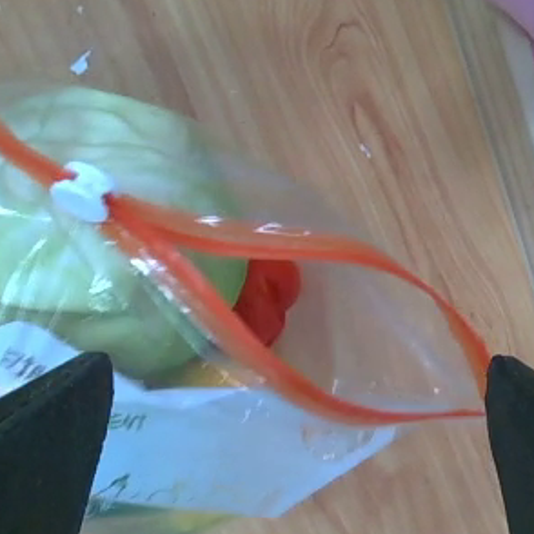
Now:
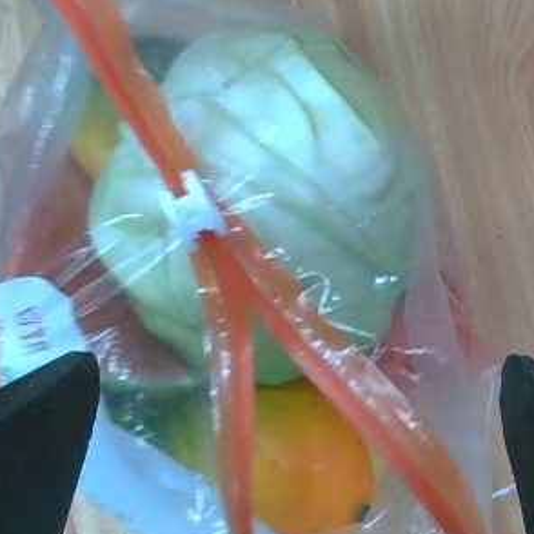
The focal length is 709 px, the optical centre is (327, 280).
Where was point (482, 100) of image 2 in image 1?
[279, 79]
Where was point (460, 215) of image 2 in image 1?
[278, 189]
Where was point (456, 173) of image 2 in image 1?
[268, 151]
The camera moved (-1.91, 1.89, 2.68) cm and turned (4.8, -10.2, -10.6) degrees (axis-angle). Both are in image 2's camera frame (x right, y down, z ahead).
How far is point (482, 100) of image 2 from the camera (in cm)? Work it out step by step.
In image 1: (279, 79)
Lens distortion: small
Without the rotation = (279, 79) rotated by (-4.8, 10.2, 10.6) degrees = (437, 147)
Shift in y = 147 - 100 = 47 px
Pixels from centre = 147 - 280 = -133 px
Depth = (focal length × move down - pixels from centre × move ahead) / shift = (709 × 1.89 - (-133) × 2.68) / 47 = (1340.01 - (-356.44)) / 47 = 1696.45 / 47 = 36.1 cm
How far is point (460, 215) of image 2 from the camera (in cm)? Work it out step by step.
In image 1: (278, 189)
Lens distortion: small
Without the rotation = (278, 189) rotated by (-4.8, 10.2, 10.6) degrees = (416, 253)
Shift in x = 416 - 460 = -44 px
Pixels from centre = 416 - 327 = 89 px
Depth = (focal length × move right - pixels from centre × move ahead) / shift = (709 × (-1.91) - 89 × 2.68) / (-44) = (-1354.19 - 238.52) / (-44) = -1592.71 / (-44) = 36.2 cm
